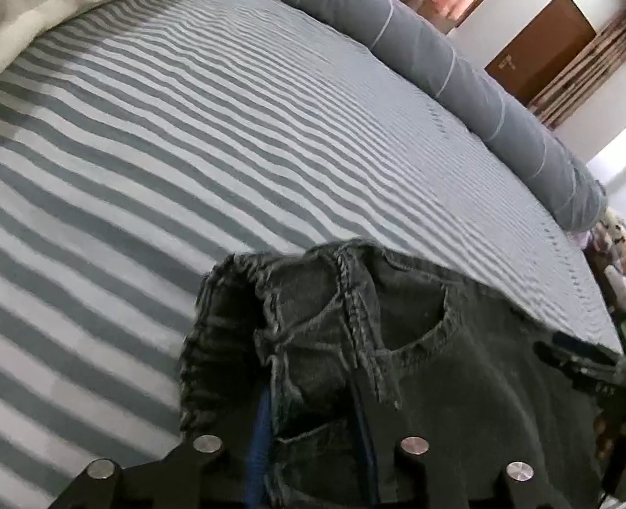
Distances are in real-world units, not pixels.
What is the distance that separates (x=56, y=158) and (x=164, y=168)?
0.05 metres

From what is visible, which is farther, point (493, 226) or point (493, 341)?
point (493, 226)

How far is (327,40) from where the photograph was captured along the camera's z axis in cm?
49.6

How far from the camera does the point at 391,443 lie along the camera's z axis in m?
0.08

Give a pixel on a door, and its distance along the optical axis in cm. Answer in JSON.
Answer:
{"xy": [548, 46], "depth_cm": 246.0}

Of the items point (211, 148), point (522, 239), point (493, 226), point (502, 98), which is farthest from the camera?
point (502, 98)

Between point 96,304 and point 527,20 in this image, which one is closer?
point 96,304

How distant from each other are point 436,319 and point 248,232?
10.9 centimetres

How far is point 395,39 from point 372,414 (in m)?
0.77

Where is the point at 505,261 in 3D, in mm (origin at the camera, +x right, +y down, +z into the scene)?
(213, 5, 352)

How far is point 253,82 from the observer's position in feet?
0.83

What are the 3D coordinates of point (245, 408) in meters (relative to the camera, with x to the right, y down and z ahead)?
(-0.018, 0.041, 0.088)

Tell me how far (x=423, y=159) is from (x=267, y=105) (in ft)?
0.68

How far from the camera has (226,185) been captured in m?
0.17

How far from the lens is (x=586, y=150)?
98.72 inches

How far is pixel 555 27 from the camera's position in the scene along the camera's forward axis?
2.29m

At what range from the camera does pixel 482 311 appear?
232mm

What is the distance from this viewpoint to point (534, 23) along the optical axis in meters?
2.33
